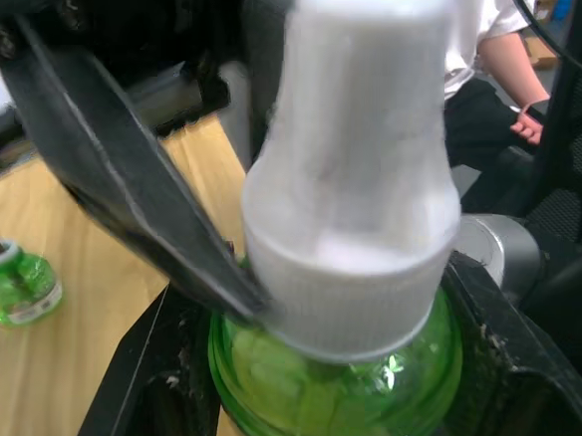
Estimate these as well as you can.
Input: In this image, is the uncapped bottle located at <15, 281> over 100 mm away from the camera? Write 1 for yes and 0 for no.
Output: 1
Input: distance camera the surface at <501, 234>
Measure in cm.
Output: Around 29.7 cm.
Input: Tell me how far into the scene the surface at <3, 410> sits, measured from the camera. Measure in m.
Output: Around 0.209 m.
